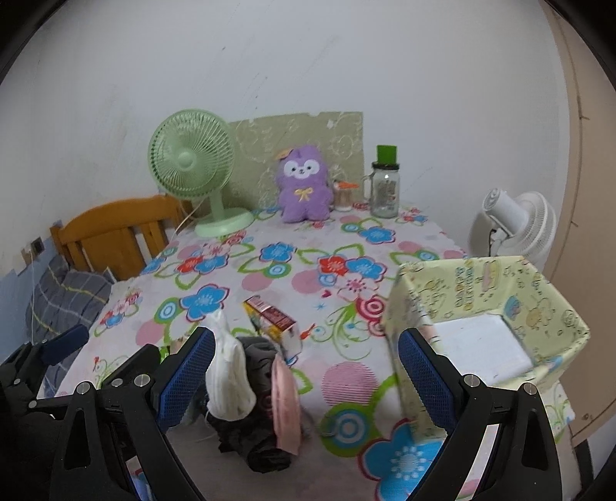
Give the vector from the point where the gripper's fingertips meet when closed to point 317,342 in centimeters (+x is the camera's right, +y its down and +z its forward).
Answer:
(1.3, 5.6, 14.3)

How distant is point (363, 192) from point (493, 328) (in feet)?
1.818

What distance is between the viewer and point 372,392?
20.6 cm

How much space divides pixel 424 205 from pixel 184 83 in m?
0.867

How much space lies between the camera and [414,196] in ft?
2.246

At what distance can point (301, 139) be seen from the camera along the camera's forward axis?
0.612 m

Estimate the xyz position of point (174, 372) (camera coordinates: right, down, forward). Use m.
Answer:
(-0.049, 0.040, 0.071)

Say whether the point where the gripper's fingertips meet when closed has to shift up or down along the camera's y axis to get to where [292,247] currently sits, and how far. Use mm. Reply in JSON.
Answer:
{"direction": "up", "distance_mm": 71}

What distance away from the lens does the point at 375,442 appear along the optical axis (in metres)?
0.160

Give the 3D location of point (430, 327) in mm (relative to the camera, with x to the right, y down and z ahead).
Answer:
(90, 45, 150)

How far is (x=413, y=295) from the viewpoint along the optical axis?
0.182 m

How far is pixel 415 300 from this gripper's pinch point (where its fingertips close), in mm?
100

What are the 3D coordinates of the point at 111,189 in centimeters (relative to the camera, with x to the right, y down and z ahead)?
(-74.8, -28.8, 65.1)

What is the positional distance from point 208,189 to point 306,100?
1.214 ft

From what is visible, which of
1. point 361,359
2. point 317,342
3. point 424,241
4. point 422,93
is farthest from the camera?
point 422,93

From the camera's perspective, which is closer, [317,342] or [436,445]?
[436,445]

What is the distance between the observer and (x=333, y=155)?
0.635 metres

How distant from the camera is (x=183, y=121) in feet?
1.267

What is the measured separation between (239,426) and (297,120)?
2.255 ft

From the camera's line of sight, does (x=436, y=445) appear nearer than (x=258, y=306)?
Yes

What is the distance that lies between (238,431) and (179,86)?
0.832 metres

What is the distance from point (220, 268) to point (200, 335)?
0.360 metres

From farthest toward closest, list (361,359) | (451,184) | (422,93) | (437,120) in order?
1. (451,184)
2. (437,120)
3. (422,93)
4. (361,359)

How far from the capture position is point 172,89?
0.499 meters

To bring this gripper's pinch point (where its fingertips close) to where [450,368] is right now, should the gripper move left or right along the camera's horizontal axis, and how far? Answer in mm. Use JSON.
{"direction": "right", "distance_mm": 55}

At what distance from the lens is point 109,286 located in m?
0.715

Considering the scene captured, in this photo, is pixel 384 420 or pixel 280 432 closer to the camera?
pixel 280 432
